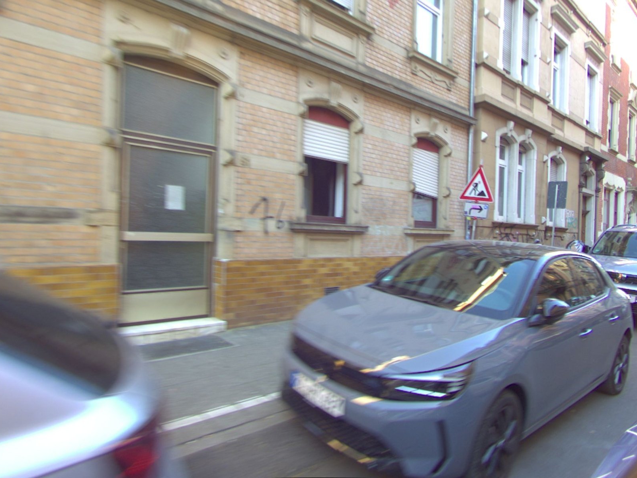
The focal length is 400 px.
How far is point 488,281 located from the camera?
4900 millimetres

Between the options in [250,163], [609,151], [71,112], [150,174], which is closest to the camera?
[71,112]

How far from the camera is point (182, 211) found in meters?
5.15

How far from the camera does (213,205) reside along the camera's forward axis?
5.40m

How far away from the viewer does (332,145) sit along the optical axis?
22.4ft

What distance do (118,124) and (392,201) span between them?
4828 millimetres

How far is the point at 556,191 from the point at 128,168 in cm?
1113

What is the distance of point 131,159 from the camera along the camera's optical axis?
15.7 feet

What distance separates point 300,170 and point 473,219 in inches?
177

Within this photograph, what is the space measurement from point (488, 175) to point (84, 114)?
858 centimetres

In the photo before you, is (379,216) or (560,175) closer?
(379,216)

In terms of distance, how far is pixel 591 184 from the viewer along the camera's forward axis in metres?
15.6

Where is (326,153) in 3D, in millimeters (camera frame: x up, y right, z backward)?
(1395, 137, -6707)

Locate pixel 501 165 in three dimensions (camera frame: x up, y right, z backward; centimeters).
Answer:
(198, 514, -1106)

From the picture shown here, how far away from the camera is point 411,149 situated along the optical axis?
26.0 feet

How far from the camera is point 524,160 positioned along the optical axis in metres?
11.5

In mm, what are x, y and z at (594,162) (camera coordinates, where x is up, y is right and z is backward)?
(2817, 10538, -14970)

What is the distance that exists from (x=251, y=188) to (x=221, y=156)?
1.92 feet

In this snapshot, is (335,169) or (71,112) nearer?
(71,112)

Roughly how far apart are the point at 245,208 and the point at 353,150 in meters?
2.46

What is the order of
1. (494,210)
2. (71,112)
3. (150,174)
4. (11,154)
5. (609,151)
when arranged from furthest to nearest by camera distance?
(609,151)
(494,210)
(150,174)
(71,112)
(11,154)

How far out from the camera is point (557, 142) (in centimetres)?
1279

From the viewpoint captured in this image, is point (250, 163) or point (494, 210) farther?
point (494, 210)
